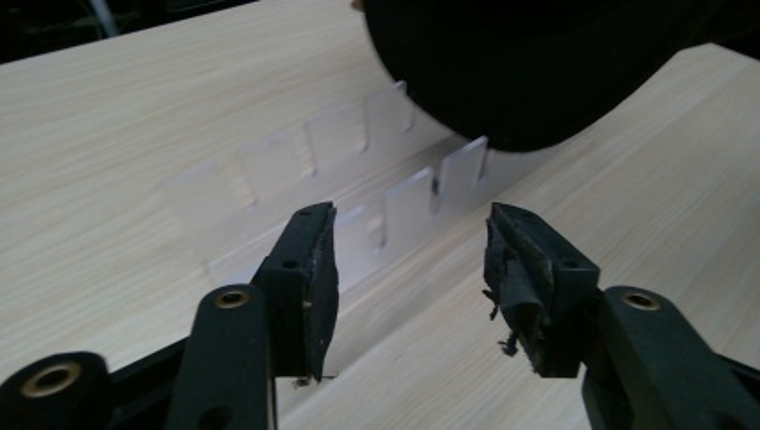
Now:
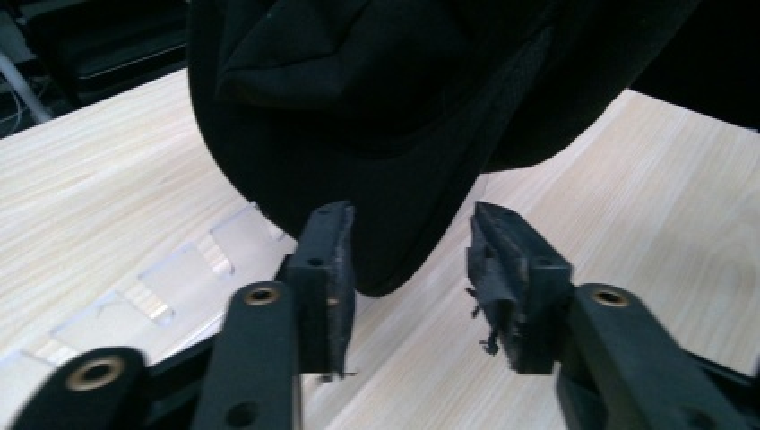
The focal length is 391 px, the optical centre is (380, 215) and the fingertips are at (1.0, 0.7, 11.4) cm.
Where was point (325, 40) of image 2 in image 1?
out of view
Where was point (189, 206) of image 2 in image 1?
[308, 104]
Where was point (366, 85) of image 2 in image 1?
out of view
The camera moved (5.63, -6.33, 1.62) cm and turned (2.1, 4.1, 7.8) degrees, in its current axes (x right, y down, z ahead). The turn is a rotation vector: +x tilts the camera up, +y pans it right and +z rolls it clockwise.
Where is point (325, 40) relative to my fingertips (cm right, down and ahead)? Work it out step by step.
In image 1: out of view, so can't triangulate
Estimated depth ≈ 15.1 cm
Right of the camera = (x − centre x) × depth ÷ focal length = (325 − 380) × 15.1 ÷ 391 = -2.1 cm
Down from the camera = (y − centre y) × depth ÷ focal length = (40 − 215) × 15.1 ÷ 391 = -6.8 cm
From the fingertips = (right, down, depth) − fingertips = (-2.1, -6.8, 15.1) − (1.0, 0.7, 11.4) = (-3.1, -7.5, 3.7) cm
Between the fingers? no
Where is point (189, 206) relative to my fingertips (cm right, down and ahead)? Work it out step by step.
In image 1: (308, 104)
Lens distortion: small
Without the rotation = (308, 104) rotated by (-2.1, -4.1, -7.8) degrees = (266, 130)
Disparity in x = 266 − 189 = 77 px
Pixels from centre = 266 − 380 = -114 px
Depth = (focal length × move right − pixels from centre × move ahead) ÷ disparity = (391 × 5.63 − (-114) × 1.62) ÷ 77 = (2201.33 − (-184.68)) ÷ 77 = 2386.01 ÷ 77 = 31.0 cm
Right of the camera = (x − centre x) × depth ÷ focal length = (189 − 380) × 31.0 ÷ 391 = -15.1 cm
Down from the camera = (y − centre y) × depth ÷ focal length = (206 − 215) × 31.0 ÷ 391 = -0.7 cm
From the fingertips = (right, down, depth) − fingertips = (-15.1, -0.7, 31.0) − (1.0, 0.7, 11.4) = (-16.1, -1.4, 19.6) cm
Between the fingers? no
